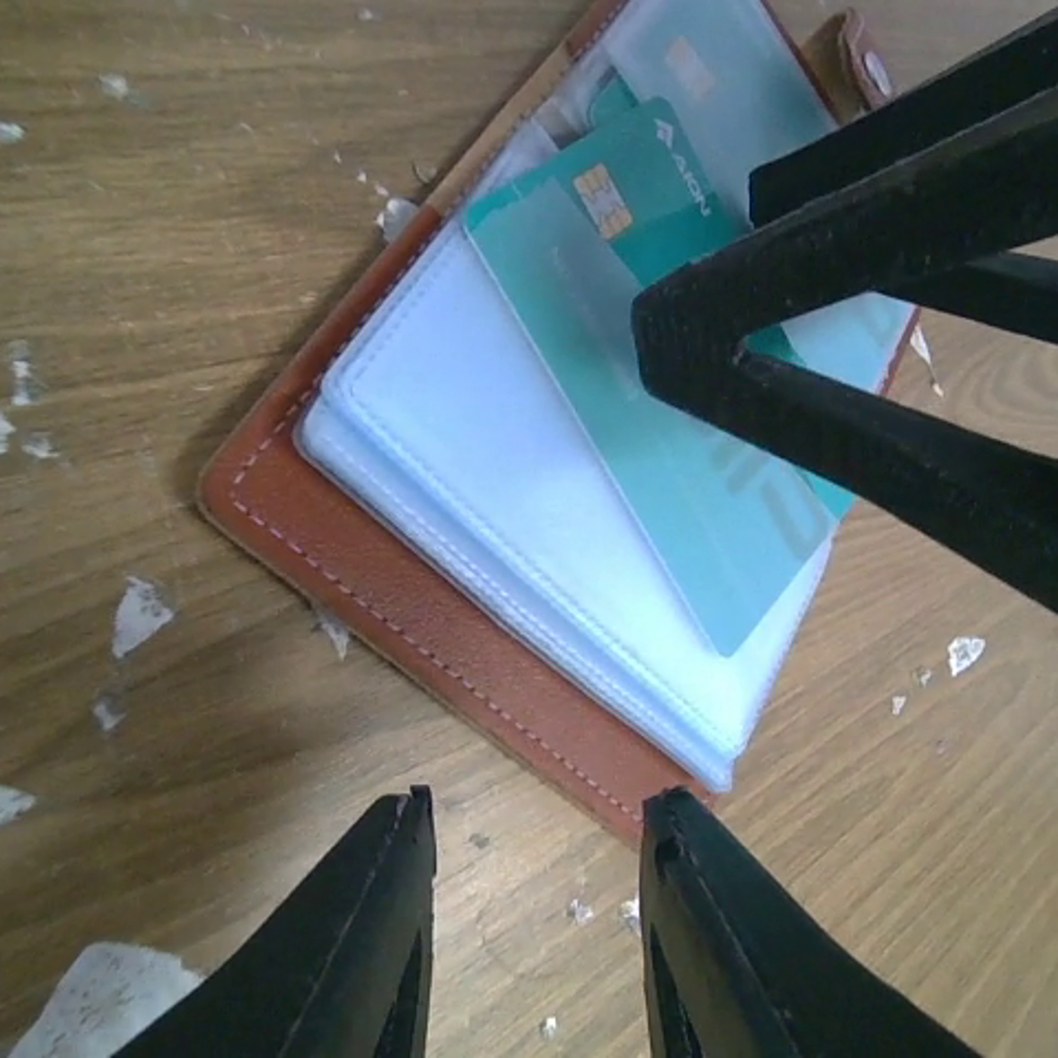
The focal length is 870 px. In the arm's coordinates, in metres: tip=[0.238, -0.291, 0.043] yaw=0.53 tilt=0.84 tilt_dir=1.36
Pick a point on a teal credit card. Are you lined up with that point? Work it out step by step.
Teal credit card: at (624, 208)
Where the gripper would land if lowered straight down: (391, 806)
Gap right in the picture ~ 0.035 m
Gap up in the picture ~ 0.095 m
Picture right, in the arm's axes = (cos(yaw), sin(yaw)) = (cos(0.53), sin(0.53)) = (0.863, 0.506)
Picture up, in the arm's axes = (-sin(yaw), cos(yaw)) = (-0.506, 0.863)
Move = gap right * picture right + gap up * picture up = 0.035 * (0.863, 0.506) + 0.095 * (-0.506, 0.863) = (-0.018, 0.100) m
New position = tip + move = (0.238, -0.291) + (-0.018, 0.100) = (0.220, -0.191) m
Distance to move = sqrt((-0.018)**2 + 0.100**2) = 0.102 m
Lined up (within 0.02 m)? 0.102 >= 0.02, so no
